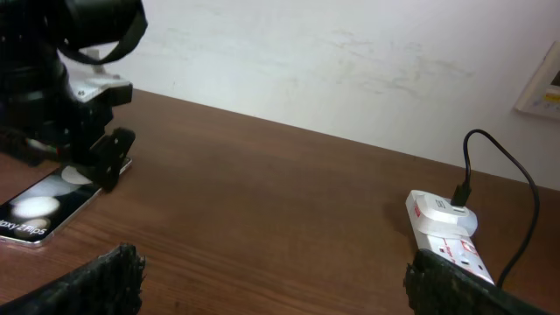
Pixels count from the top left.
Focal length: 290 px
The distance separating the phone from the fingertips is 31.8 centimeters.
